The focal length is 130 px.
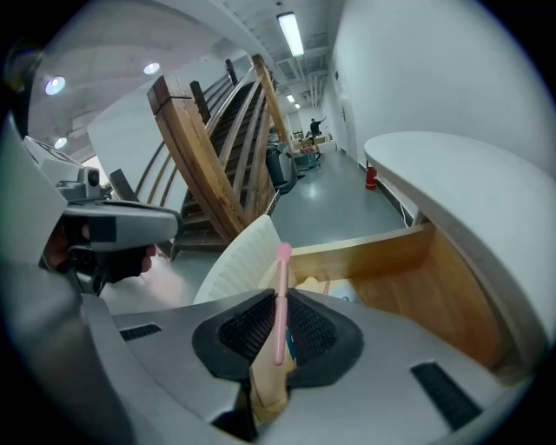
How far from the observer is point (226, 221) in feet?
2.409

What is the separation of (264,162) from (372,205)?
1.358 m

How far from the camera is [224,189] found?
0.687 meters

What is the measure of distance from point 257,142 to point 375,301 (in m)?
1.768

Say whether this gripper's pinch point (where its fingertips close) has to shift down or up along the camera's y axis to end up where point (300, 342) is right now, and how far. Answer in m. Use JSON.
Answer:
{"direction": "down", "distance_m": 0.029}

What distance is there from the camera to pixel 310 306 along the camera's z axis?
7.0 centimetres

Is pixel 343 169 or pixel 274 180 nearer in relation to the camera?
pixel 274 180

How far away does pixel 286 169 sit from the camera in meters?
1.930

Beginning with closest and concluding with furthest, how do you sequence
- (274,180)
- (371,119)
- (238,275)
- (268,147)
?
(238,275) → (371,119) → (268,147) → (274,180)

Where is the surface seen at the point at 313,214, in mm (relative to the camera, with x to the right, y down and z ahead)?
(349, -110, 1442)

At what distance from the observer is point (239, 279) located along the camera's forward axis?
152 millimetres

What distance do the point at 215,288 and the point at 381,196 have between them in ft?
5.676

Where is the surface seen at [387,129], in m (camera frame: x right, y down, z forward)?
(0.987, -0.886, 0.864)

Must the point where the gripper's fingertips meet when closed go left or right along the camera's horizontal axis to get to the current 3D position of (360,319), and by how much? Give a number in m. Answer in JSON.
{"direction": "right", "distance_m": 0.045}

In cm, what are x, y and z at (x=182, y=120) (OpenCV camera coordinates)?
(-44.9, -46.7, 41.3)

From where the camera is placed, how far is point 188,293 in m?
0.995

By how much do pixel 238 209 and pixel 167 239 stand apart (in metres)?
0.723

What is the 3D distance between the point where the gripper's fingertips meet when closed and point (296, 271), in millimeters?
144

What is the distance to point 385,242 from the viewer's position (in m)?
0.176

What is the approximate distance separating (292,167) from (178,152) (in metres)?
1.865

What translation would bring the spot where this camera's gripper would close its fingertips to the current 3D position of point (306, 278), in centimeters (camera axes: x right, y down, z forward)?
(5.6, 5.7, 14.6)

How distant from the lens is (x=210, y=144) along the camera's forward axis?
1.917ft

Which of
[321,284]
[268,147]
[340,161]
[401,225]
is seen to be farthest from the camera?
[340,161]

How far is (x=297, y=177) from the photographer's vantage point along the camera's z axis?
2.444 m

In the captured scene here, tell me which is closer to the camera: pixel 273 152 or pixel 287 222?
pixel 287 222

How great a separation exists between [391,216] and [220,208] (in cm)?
139.8

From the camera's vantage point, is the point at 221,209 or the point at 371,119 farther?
the point at 371,119
